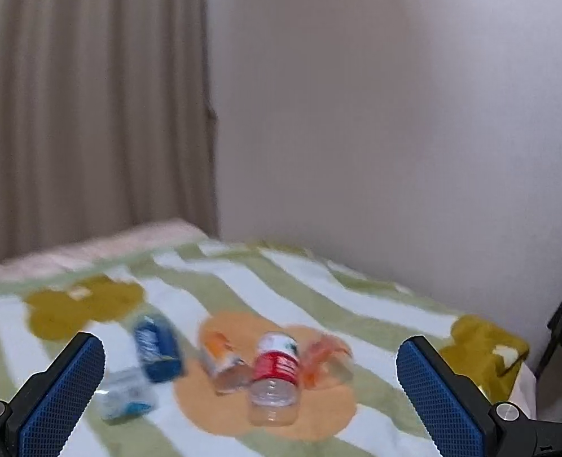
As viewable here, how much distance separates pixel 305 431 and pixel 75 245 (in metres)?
0.84

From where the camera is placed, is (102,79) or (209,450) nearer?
(209,450)

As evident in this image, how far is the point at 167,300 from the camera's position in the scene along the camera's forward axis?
0.57 m

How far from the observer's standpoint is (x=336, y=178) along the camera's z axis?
2.771ft

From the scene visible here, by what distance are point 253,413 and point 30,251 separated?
86.3cm

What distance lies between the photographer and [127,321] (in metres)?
0.51

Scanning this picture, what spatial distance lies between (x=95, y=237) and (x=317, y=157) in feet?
2.32

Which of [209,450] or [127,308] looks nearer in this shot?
[209,450]

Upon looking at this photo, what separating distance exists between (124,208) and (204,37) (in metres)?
0.62

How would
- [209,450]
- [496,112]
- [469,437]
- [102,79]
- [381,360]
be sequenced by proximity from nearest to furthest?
[469,437] → [209,450] → [381,360] → [496,112] → [102,79]

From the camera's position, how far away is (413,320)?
1.782 feet

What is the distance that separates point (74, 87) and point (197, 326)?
76.5 cm

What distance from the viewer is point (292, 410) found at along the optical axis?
0.38m

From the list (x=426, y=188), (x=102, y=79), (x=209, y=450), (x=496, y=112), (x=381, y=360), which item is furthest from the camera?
(x=102, y=79)

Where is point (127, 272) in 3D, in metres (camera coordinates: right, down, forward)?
(-0.316, 0.090, 0.665)

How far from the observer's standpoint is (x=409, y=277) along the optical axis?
777mm

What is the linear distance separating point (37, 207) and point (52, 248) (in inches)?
5.31

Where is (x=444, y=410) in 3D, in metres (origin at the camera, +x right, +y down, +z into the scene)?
(0.046, 0.049, 0.079)

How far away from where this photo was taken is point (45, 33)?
0.68 meters

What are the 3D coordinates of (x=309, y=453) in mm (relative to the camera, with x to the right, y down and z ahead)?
(37, 253, 334)

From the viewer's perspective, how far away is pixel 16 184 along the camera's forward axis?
30.09 inches

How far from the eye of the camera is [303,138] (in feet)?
2.88

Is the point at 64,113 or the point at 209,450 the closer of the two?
the point at 209,450
